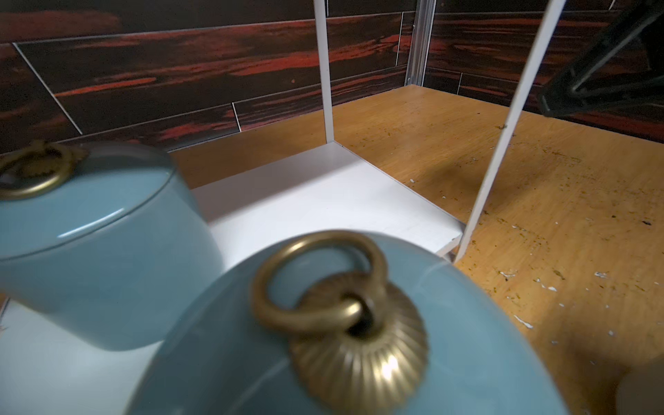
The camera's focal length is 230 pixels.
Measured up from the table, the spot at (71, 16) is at 6 inches.
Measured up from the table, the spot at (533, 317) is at 0 inches.
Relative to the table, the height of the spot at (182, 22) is 6 inches.
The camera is 7 inches above the table.
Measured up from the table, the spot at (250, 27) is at 5 inches.
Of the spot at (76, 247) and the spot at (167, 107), the spot at (76, 247) is higher.
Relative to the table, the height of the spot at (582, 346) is 0 inches.
